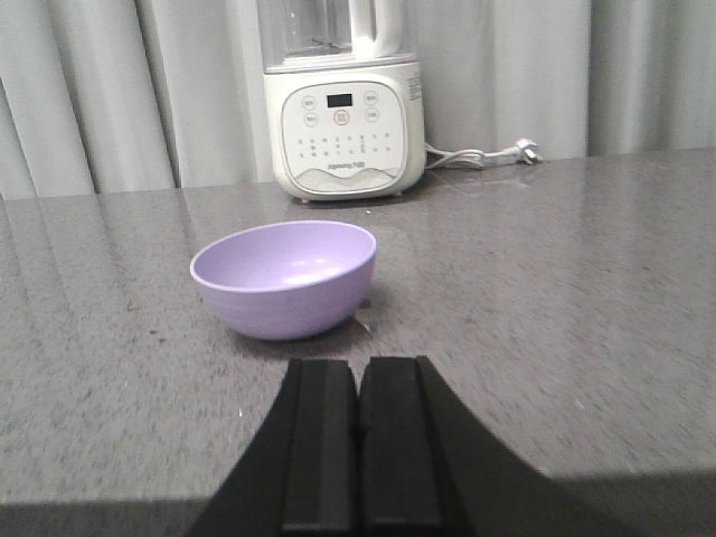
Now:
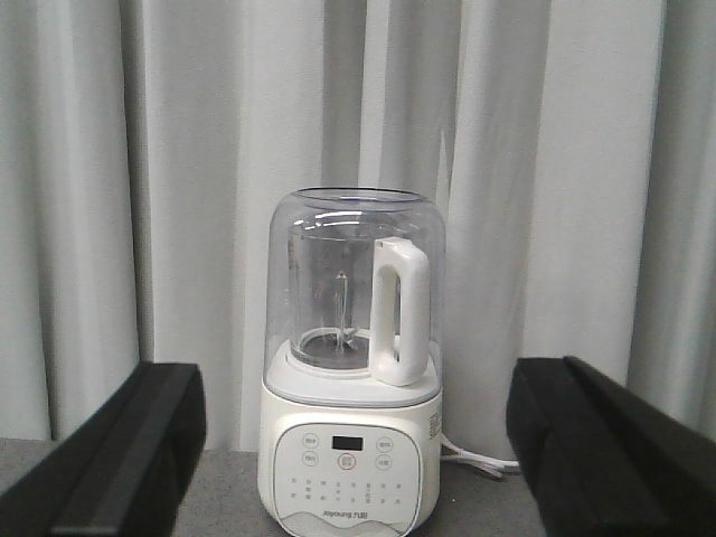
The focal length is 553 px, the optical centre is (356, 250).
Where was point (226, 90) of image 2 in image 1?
out of view
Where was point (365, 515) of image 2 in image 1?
[362, 164]
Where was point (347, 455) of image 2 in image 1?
[341, 112]
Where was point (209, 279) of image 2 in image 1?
[207, 24]
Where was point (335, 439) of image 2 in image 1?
[329, 98]
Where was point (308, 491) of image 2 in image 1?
[313, 149]
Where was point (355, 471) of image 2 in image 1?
[349, 125]
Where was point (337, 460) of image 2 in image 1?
[333, 117]
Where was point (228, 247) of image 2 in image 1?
out of view
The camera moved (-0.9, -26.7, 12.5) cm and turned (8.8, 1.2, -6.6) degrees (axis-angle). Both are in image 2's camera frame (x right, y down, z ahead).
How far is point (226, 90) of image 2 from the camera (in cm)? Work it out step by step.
Match in image 1: out of view, so can't triangulate
Estimated depth ≈ 70.7 cm
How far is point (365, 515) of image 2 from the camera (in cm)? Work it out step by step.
Match in image 1: (362, 164)
Lens distortion: small
Corrected for the turn = (362, 164) rotated by (-8.8, -1.2, 6.6) degrees = (355, 250)
Shift in y = 250 − 515 = -265 px
Pixels from centre = 250 − 250 = 0 px
Depth = (focal length × move down − pixels from centre × move ahead) / shift = (553 × (-26.7) − 0 × 12.5) / (-265) = (-14765.1 − 0) / (-265) = -14765.1 / (-265) = 55.7 cm
